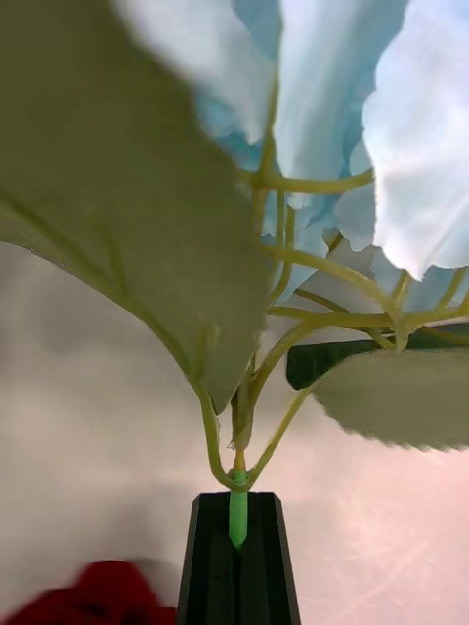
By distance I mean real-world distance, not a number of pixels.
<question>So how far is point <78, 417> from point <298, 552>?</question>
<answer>roughly 8.9 cm</answer>
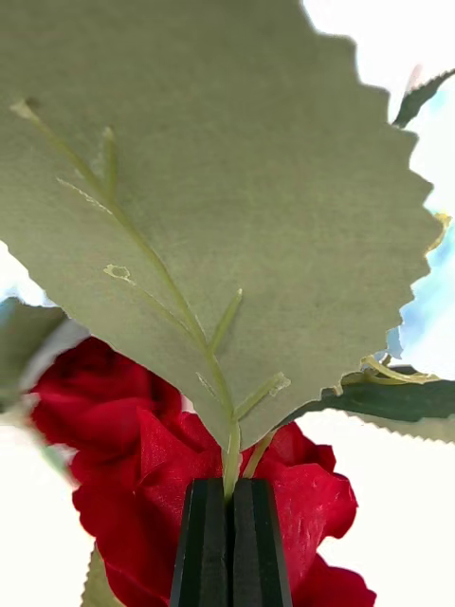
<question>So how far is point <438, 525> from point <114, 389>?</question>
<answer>roughly 20.0 cm</answer>
